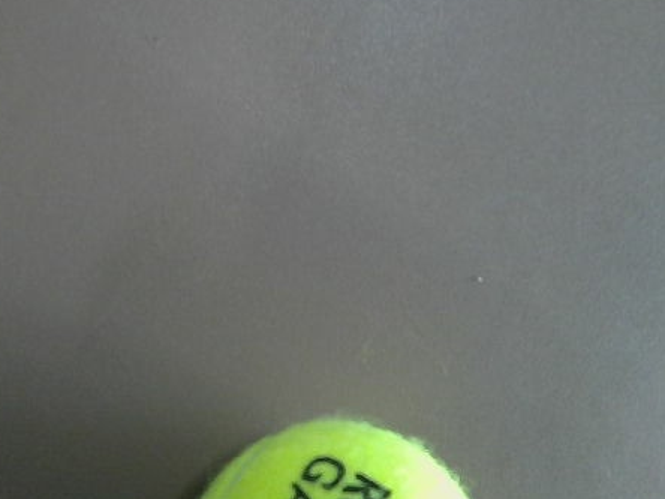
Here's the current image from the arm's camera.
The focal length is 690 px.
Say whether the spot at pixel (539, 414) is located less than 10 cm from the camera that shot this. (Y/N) N
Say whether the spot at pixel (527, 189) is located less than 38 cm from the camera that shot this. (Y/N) Y
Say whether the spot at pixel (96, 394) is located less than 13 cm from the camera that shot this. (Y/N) N
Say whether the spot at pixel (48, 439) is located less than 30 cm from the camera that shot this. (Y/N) Y
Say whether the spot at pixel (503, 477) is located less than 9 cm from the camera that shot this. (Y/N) N
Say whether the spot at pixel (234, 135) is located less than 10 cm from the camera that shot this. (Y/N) N
